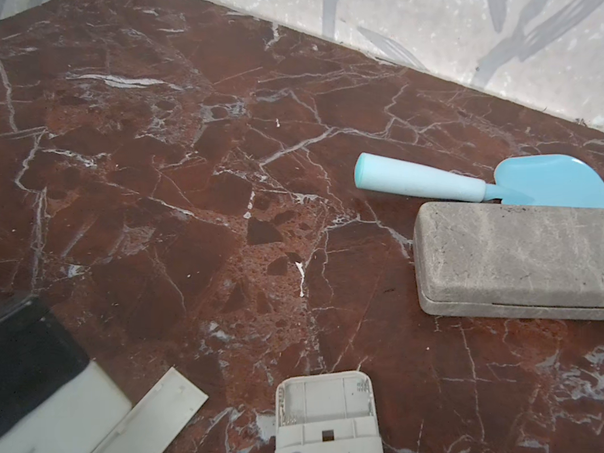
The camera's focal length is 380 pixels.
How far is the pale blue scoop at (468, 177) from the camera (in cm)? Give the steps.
True span ≈ 20.1 cm
Edges: (355, 174), (603, 182)
Apparent span = √((603 - 355)² + (182 - 174)²) = 248 px
Distance from the camera = focal length · true span / apparent span = 380 · 20.1 / 248 = 30.8 cm
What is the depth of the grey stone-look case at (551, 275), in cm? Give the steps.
True span ≈ 7.1 cm
Edges: (550, 318), (553, 207)
Apparent span = √((553 - 550)² + (318 - 207)²) = 111 px
Distance from the camera = focal length · true span / apparent span = 380 · 7.1 / 111 = 24.3 cm
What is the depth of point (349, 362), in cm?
23.2
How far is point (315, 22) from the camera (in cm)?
50.3
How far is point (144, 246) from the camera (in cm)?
27.7
